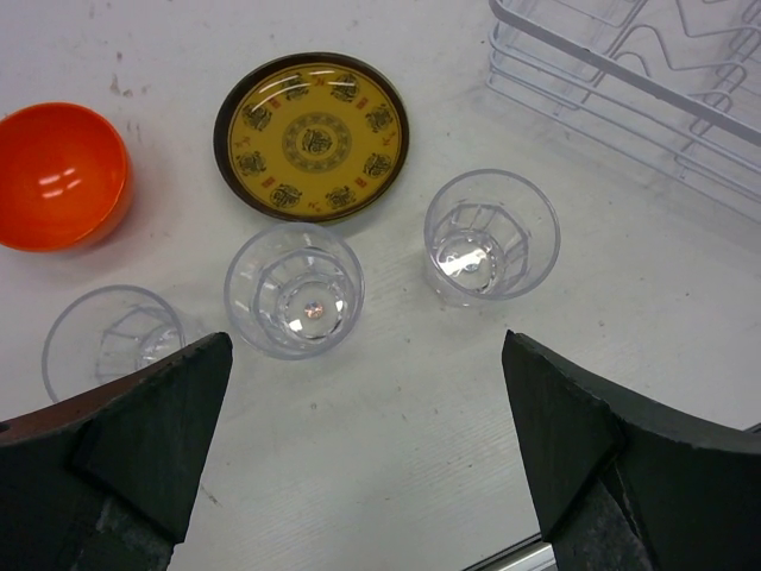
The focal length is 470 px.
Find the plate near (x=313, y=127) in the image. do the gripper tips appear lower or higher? lower
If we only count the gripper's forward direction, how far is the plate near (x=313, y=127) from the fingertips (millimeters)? 267
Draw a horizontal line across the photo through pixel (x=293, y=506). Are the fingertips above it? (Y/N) Y
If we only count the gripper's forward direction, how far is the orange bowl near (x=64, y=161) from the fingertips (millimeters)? 227
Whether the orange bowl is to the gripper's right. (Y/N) N
